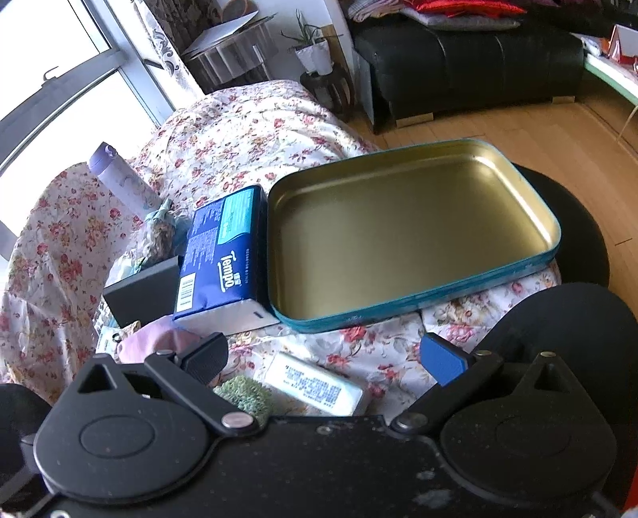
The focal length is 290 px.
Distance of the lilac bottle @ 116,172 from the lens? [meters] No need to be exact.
The camera sees the lilac bottle @ 116,172 at a depth of 0.43 metres.
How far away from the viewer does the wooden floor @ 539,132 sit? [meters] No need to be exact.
In this image, the depth of the wooden floor @ 539,132 is roughly 0.83 metres.
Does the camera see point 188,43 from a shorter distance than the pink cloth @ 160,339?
No.
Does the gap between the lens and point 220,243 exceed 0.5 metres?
No.
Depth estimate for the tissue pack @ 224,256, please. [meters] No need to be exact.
The camera is separated from the tissue pack @ 224,256 by 0.27 metres.
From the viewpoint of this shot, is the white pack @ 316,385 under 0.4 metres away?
Yes.
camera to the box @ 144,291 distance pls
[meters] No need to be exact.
The box @ 144,291 lies at roughly 0.31 metres from the camera.
